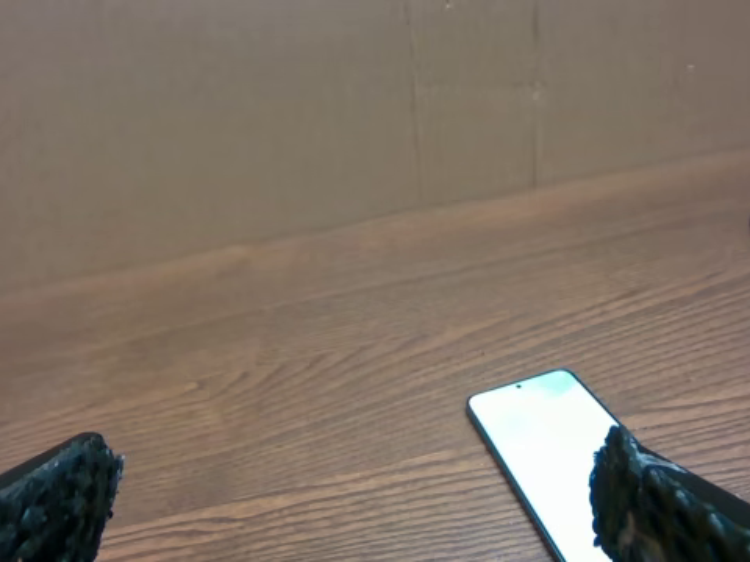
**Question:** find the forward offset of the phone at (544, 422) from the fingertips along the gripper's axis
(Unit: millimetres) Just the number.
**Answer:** 164

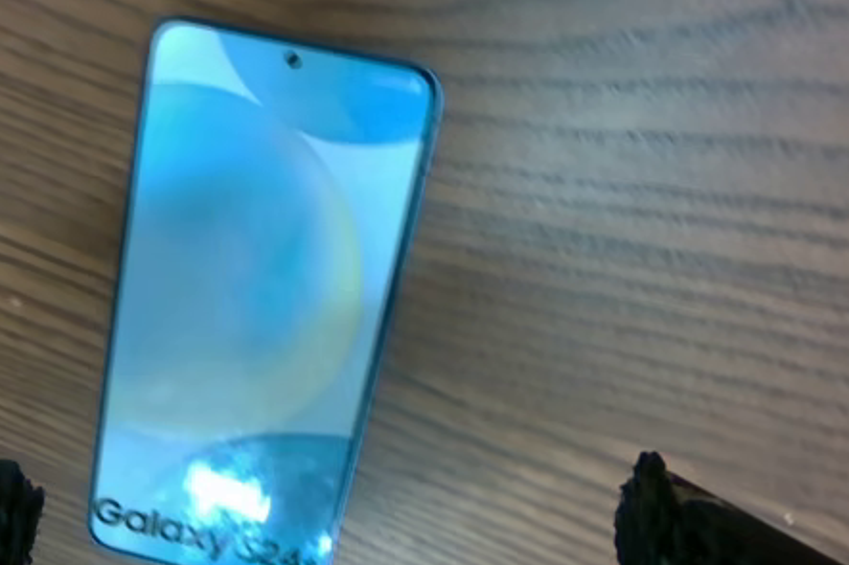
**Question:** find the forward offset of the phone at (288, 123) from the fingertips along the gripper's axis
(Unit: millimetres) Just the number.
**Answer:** 86

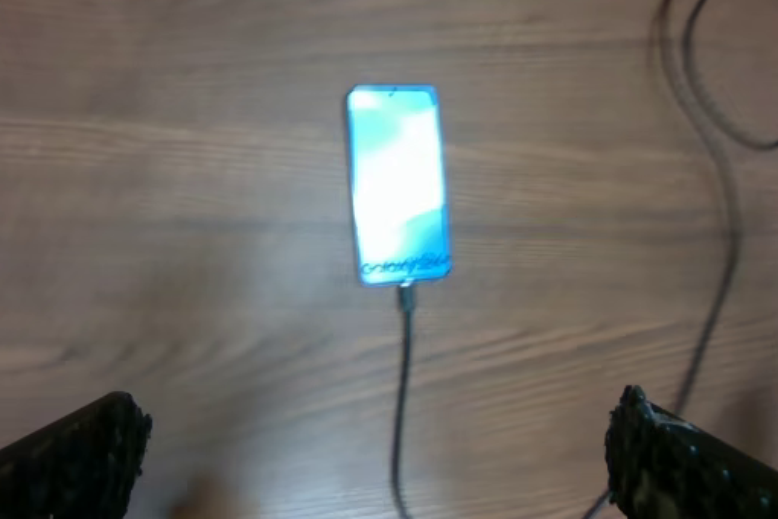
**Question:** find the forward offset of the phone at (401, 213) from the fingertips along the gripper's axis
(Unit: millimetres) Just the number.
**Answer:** 299

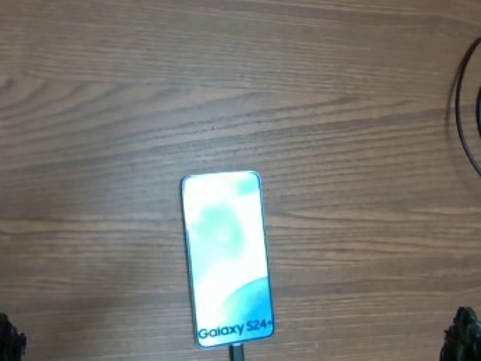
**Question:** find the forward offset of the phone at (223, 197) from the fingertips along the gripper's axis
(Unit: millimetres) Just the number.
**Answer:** 303

